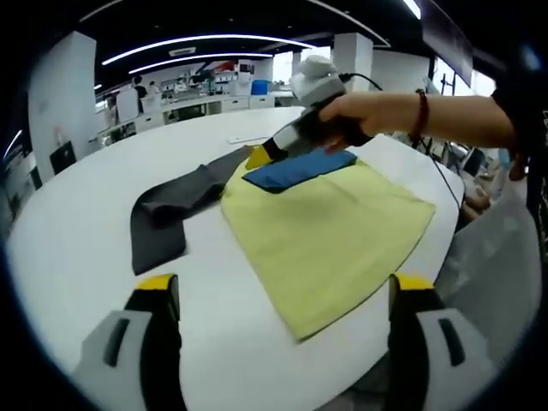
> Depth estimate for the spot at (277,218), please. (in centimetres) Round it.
26 centimeters
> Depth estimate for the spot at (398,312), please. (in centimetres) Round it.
6 centimeters
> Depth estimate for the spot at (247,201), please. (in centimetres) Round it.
29 centimeters
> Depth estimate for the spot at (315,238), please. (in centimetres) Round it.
23 centimeters
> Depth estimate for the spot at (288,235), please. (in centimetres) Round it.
24 centimeters
